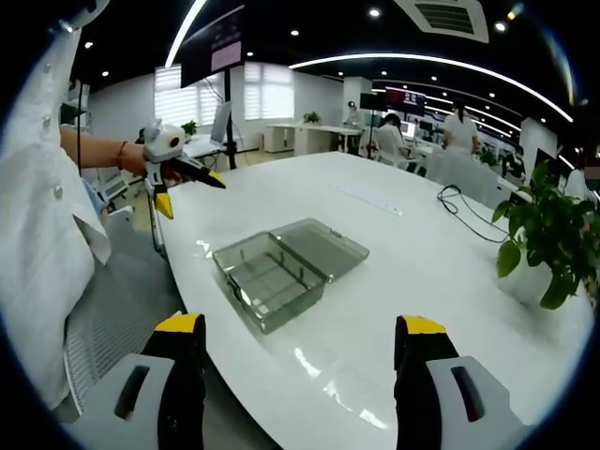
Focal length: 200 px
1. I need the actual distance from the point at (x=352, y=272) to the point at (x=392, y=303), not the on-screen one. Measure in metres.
0.10 metres
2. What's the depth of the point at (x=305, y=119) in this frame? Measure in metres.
4.16 metres
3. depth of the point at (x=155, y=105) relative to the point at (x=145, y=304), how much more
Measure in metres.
2.83 metres
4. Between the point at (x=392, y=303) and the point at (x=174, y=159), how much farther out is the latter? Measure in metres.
0.04 metres
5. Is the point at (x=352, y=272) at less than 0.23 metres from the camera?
No
